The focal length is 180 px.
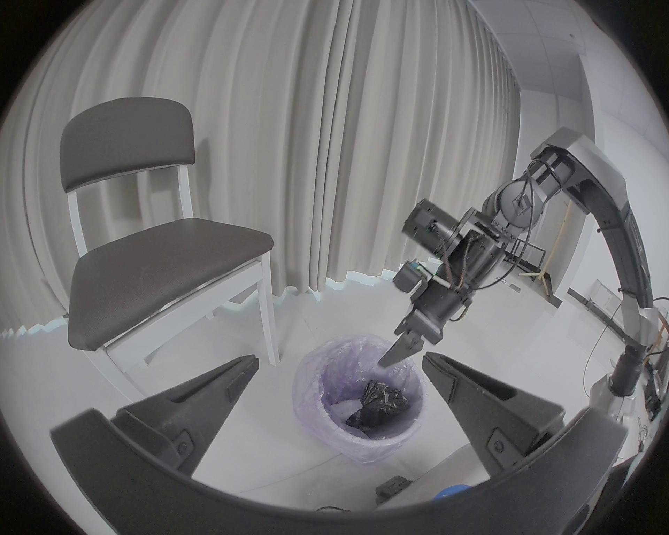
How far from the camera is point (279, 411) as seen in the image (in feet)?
1.360

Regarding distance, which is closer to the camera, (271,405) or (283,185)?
(271,405)

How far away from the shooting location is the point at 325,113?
543 mm

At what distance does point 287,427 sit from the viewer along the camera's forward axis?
378 mm

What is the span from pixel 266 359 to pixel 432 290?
57.1 cm

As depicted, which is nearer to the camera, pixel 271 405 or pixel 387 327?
pixel 271 405

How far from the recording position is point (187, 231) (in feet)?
1.093

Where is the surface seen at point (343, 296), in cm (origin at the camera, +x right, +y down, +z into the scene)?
(4.8, 14.7, 94.7)

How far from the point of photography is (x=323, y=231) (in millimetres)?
775

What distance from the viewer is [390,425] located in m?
0.297

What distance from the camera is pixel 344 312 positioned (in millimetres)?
834

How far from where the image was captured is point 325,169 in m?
0.658

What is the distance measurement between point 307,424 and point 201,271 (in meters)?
0.323

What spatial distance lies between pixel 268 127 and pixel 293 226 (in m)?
0.407

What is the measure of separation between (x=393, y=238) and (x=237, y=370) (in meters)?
1.117

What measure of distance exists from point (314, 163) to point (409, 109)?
0.599 meters

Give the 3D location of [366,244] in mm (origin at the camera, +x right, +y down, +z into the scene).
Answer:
(185, -142, 1031)

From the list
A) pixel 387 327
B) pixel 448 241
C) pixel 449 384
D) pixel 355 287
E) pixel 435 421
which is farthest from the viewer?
pixel 355 287

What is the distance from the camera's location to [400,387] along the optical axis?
13.76 inches

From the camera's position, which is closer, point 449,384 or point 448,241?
point 449,384

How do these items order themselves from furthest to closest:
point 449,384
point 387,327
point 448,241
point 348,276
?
point 348,276 > point 387,327 > point 448,241 > point 449,384

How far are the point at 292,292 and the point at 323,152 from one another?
673mm

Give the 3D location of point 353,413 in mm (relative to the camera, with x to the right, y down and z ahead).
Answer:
(48, 367, 380)
